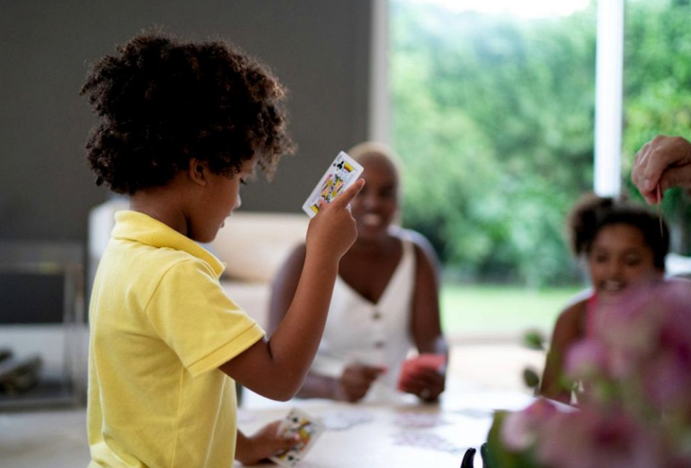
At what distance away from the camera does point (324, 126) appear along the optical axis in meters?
4.45

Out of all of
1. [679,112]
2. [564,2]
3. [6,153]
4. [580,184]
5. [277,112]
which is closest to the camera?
[277,112]

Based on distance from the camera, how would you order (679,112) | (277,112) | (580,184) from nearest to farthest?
(277,112) → (679,112) → (580,184)

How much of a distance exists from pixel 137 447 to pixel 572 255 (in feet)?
4.36

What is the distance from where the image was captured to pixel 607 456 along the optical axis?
1.07 feet

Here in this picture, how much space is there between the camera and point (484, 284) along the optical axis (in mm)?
8651

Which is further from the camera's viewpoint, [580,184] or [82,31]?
[580,184]

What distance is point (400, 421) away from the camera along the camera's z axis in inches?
45.6

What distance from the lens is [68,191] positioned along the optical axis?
3.92m

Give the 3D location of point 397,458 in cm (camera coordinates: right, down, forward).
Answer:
(7, 29, 94)

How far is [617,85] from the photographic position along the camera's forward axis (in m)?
4.82

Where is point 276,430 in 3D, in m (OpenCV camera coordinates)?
(-0.09, 0.26, 0.97)

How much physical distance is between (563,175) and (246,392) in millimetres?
6573

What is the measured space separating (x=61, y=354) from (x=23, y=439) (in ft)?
5.32

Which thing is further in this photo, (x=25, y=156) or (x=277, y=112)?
(x=25, y=156)

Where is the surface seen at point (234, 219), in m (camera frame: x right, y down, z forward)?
(-0.54, -0.07, 3.58)

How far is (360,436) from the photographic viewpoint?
107 cm

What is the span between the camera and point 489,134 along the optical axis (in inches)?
330

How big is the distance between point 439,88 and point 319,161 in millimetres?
4154

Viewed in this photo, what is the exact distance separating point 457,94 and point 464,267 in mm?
1992

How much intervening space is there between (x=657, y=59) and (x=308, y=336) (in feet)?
16.1

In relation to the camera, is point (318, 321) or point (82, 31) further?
point (82, 31)

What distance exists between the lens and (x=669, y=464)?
326 millimetres
